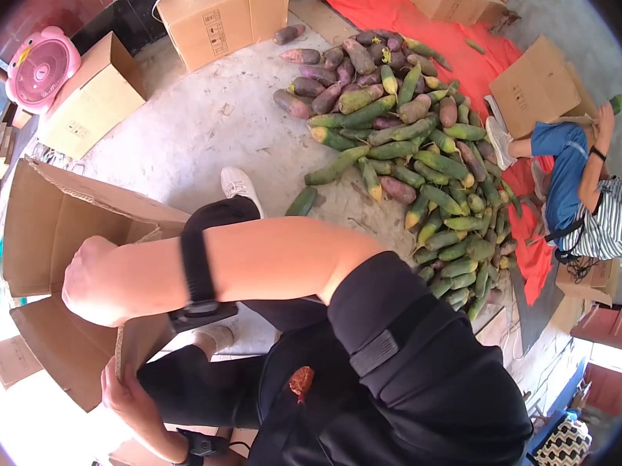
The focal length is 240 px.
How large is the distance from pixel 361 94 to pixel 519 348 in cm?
151.7

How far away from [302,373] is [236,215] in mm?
250

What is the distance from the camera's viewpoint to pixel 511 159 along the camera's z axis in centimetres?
74.3

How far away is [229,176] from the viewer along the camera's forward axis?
0.71m

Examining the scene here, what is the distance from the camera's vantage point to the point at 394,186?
75.6 cm

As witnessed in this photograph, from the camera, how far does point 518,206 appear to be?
831 mm

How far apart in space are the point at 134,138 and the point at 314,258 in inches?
40.75

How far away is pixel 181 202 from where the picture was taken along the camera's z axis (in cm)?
75.6

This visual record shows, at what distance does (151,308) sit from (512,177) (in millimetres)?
1431

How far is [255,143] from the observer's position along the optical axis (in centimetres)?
77.1

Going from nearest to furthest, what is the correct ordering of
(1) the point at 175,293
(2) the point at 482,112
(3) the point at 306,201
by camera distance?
(1) the point at 175,293 < (3) the point at 306,201 < (2) the point at 482,112

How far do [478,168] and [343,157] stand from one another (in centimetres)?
50.5

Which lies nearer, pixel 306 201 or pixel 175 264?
pixel 175 264

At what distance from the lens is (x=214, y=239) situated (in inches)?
6.35

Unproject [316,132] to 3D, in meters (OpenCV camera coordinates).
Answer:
(0.020, -0.338, 0.755)

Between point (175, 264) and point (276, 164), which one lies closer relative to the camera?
point (175, 264)

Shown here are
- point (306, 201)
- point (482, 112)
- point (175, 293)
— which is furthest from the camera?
point (482, 112)

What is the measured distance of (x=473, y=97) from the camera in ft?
2.81

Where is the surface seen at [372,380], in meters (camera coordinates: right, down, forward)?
(0.043, 0.103, 0.141)

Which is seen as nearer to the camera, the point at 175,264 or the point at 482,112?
the point at 175,264

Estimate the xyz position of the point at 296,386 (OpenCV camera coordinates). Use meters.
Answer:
(-0.016, 0.180, 0.239)

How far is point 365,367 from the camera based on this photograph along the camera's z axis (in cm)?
14.5

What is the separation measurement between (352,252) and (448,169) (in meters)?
0.68
